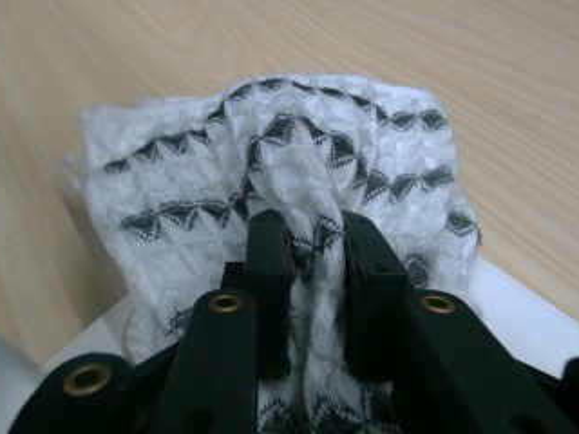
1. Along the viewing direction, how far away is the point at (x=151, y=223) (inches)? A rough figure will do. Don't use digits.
four inches
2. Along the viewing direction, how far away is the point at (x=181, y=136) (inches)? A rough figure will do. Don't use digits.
five inches
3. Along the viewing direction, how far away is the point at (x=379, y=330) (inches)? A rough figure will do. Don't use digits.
three inches
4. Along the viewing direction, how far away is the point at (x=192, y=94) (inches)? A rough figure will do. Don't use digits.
eight inches
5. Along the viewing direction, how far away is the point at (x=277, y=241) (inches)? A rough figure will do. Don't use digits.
three inches
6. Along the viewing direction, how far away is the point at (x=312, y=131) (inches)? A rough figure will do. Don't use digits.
four inches
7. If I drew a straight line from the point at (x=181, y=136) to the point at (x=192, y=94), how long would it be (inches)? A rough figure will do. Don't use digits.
three inches
